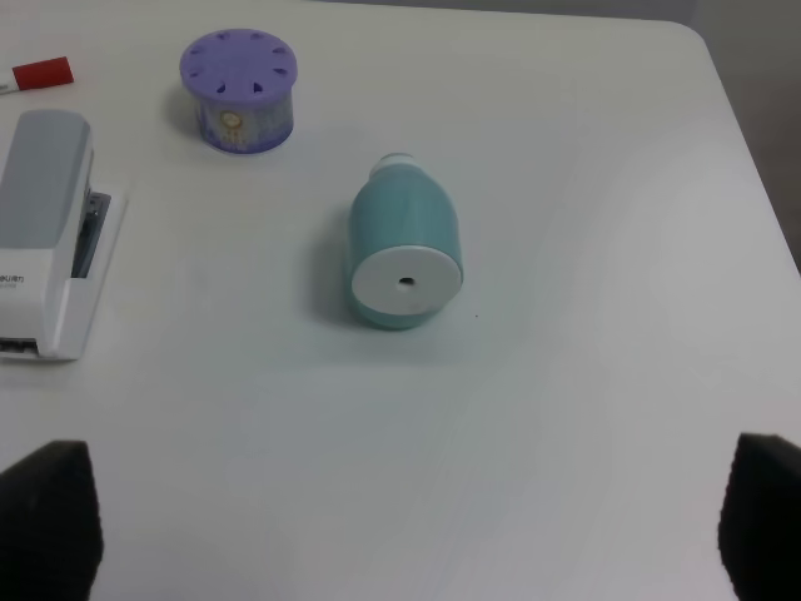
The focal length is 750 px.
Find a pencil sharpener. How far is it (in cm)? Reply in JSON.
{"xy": [403, 246], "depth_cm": 37.1}
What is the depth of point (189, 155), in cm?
52.3
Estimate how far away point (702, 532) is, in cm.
38.2
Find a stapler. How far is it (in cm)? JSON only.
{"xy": [49, 233], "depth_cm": 39.0}
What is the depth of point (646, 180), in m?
0.540
